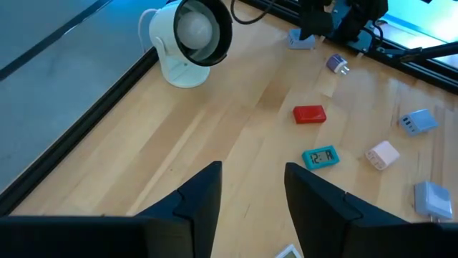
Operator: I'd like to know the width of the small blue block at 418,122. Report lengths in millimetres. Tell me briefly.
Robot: My estimate is 45 mm.
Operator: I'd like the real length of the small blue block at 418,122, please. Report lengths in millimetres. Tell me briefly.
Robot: around 65 mm
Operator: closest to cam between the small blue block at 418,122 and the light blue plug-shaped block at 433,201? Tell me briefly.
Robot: Closer: the light blue plug-shaped block
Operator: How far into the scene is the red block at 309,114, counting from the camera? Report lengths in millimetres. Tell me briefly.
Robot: I'd say 479 mm.
